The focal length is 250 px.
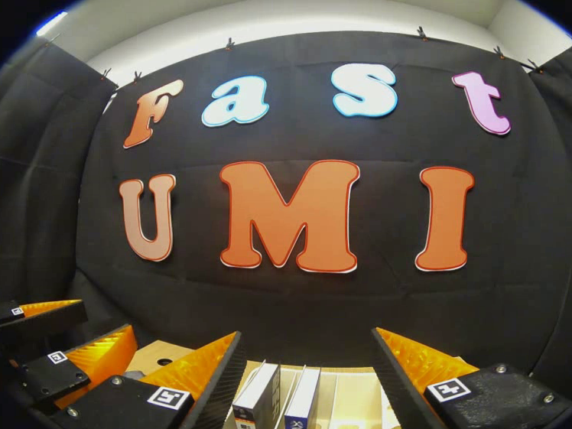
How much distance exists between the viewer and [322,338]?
605mm

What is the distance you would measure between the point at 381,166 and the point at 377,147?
0.05 metres

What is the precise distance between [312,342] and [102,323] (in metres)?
0.91

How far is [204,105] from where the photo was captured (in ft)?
2.28

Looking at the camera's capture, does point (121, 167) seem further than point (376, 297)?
Yes

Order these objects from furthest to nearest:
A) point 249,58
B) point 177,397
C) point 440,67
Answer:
point 249,58
point 440,67
point 177,397

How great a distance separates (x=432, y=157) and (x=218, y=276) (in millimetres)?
681

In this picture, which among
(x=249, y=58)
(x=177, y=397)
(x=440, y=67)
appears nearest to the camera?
(x=177, y=397)

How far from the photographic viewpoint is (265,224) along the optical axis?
2.033 ft

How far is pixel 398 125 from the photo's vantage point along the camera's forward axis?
533 mm

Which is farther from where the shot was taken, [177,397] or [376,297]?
[376,297]

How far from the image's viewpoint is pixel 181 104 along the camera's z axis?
72.1 cm

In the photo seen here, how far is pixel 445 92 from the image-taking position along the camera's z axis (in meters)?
0.49

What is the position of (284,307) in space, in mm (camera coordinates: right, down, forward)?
(-5, 285, 624)

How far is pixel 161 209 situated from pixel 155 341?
0.60m

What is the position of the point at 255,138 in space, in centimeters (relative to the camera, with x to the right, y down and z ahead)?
(-8.3, -23.7, 63.8)

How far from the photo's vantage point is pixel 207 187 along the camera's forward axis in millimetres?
671

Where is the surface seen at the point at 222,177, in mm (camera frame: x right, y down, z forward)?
(-176, -116, 656)

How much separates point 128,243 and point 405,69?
1.12 metres

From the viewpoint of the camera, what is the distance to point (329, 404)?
1.121ft

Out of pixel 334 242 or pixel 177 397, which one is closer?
pixel 177 397

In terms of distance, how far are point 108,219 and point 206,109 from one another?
24.65 inches

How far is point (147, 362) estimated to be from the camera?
580 mm
